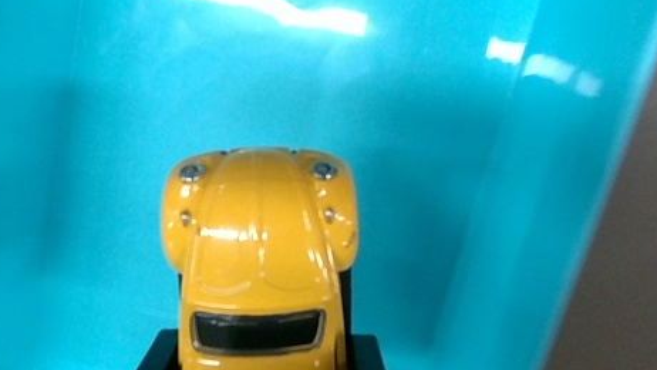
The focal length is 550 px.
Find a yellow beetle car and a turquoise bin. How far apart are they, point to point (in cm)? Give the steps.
Yellow beetle car: pixel (258, 221), depth ≈ 12.5 cm
Turquoise bin: pixel (437, 7), depth ≈ 26.4 cm
Gap in the image plane ≈ 11.7 cm
Depth gap = 26.4 - 12.5 = 13.9 cm
Straight-line distance = √(gap in the image plane² + depth gap²) = √(11.7² + 13.9²) = 18.2 cm
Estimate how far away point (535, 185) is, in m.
0.227
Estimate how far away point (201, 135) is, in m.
0.290
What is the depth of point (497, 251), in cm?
25.0
